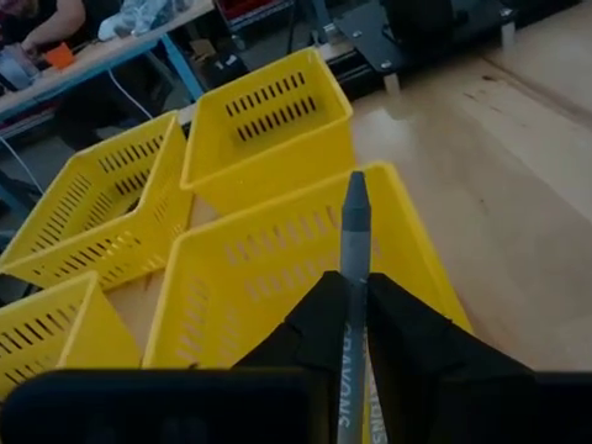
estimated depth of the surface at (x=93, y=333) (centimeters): 19.4
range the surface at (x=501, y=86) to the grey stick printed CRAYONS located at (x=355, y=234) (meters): 0.258
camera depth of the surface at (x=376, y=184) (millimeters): 184
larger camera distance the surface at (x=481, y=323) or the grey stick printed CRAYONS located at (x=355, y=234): surface at (x=481, y=323)
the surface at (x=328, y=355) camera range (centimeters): 6.4
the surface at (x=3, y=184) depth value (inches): 89.7
